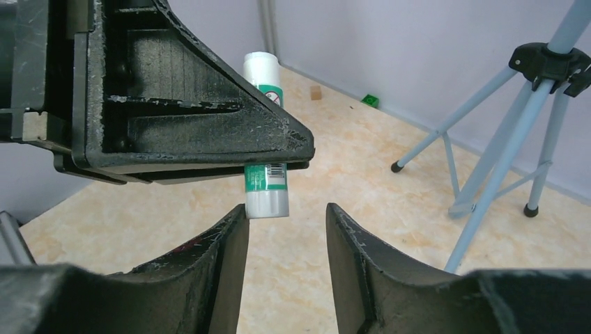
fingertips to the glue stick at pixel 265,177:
0.029 metres
